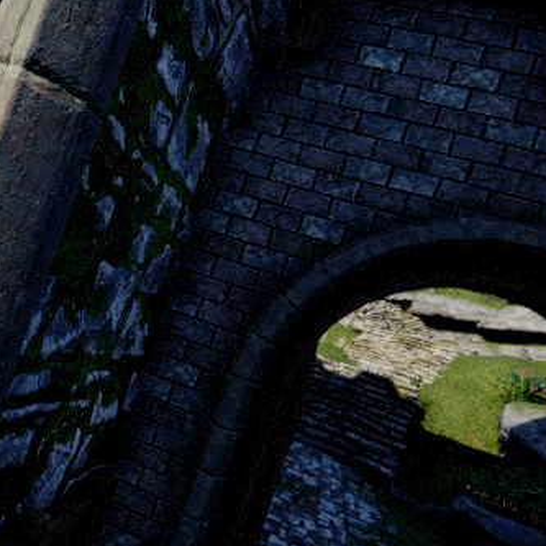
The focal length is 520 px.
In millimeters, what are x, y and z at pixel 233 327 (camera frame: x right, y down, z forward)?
(-343, 452, 4268)

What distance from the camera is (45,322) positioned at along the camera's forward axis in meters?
2.41

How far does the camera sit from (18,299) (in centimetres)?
174

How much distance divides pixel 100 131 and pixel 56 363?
122 cm

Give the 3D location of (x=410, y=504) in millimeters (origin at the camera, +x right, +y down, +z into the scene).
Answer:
(2792, 4847, 11144)

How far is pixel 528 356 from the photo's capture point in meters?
21.0

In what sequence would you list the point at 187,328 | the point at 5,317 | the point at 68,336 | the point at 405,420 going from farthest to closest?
the point at 405,420
the point at 187,328
the point at 68,336
the point at 5,317

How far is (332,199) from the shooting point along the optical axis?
14.4 feet

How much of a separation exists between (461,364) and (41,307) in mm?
17933

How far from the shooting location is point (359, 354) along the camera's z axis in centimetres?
2011

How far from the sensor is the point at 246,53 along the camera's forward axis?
4114 mm

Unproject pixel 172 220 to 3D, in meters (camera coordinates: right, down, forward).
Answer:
(-0.75, -0.38, 3.83)

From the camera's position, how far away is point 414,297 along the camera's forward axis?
2633 centimetres

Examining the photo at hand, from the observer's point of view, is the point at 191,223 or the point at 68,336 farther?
the point at 191,223

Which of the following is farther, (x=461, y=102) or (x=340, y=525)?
(x=340, y=525)

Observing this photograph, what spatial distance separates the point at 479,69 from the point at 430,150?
73cm

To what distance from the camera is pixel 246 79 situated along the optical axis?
437 cm

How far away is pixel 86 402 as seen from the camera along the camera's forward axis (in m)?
3.20

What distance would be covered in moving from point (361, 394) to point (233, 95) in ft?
37.4

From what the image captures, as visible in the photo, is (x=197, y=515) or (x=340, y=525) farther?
(x=340, y=525)

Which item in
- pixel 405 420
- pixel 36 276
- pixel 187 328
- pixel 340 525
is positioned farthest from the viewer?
pixel 405 420

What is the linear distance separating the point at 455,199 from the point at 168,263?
2260 mm

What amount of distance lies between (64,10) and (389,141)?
3.14 meters
